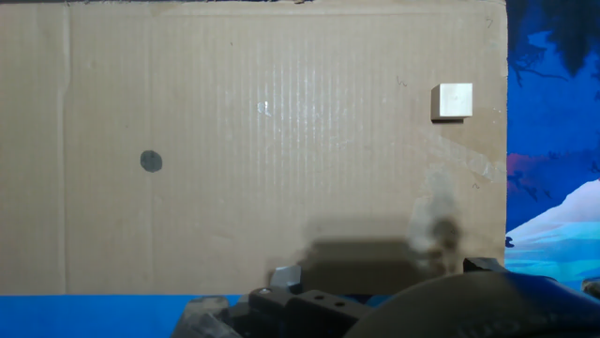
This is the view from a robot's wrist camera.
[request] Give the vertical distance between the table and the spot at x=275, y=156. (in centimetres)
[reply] Its height is 0.0cm.
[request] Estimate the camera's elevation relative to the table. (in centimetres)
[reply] It's 41.9cm up.
